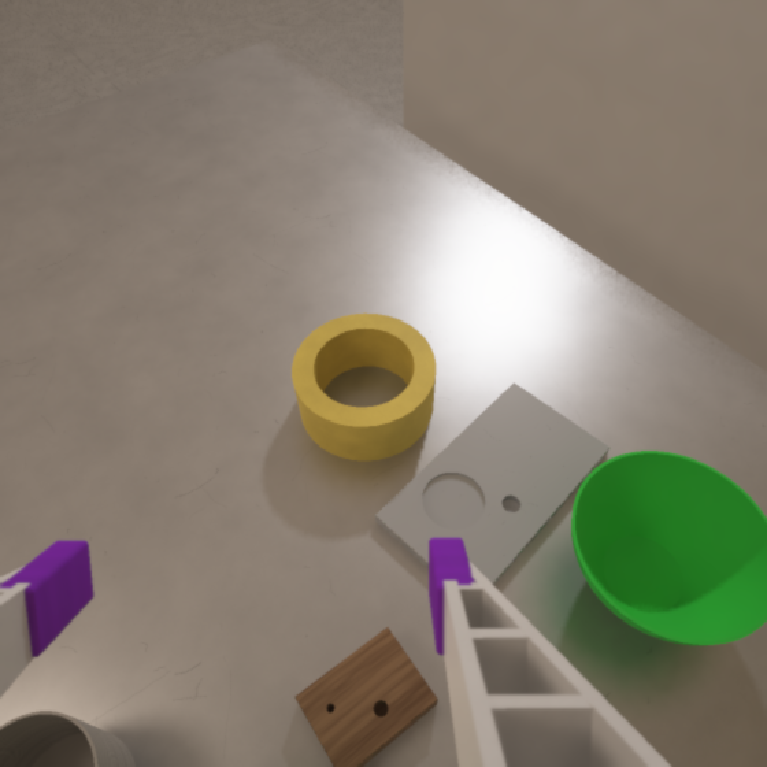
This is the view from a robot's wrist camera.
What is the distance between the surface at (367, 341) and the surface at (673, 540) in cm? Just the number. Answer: 26.4
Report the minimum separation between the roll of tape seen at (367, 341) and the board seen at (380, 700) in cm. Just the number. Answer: 12.7
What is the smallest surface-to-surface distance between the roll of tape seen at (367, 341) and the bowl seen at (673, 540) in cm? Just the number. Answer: 12.2
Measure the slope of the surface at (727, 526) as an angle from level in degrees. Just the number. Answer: 64
